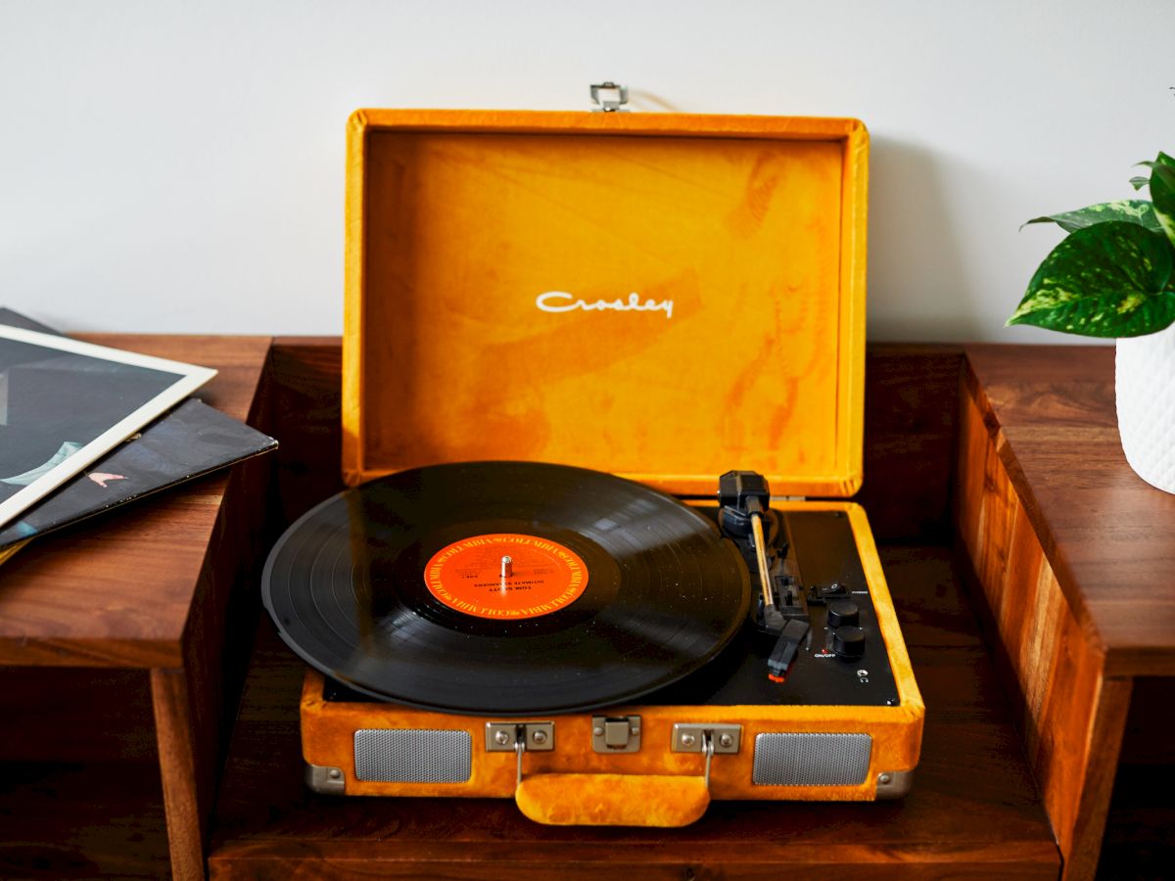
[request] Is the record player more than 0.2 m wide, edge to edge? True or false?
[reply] true
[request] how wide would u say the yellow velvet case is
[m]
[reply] 0.35 m
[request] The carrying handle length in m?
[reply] 0.11 m
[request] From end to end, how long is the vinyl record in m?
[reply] 0.29 m
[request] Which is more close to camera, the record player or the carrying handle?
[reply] the carrying handle
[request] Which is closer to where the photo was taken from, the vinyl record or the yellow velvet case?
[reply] the vinyl record
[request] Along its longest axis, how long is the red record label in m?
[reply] 0.10 m
